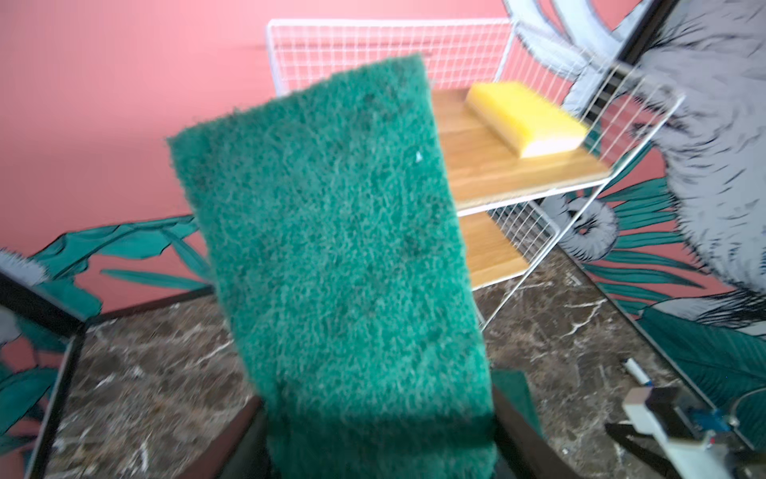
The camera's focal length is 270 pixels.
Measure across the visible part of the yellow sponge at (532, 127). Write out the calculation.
Real size: about 12.3 cm
Opposite edges: (472, 85), (566, 151)
Size in the image = sqrt((566 - 472)^2 + (151 - 85)^2) = 115 px
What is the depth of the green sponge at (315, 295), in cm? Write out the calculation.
Real size: about 6.6 cm
Opposite edges: (228, 315), (465, 262)
Size in the image = sqrt((465 - 228)^2 + (315 - 262)^2) = 243 px
Depth = focal length * real size / size in the image = 270 * 6.6 / 243 = 7.3 cm
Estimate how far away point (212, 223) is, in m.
0.073
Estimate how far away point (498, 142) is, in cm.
27.9
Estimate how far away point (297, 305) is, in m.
0.073
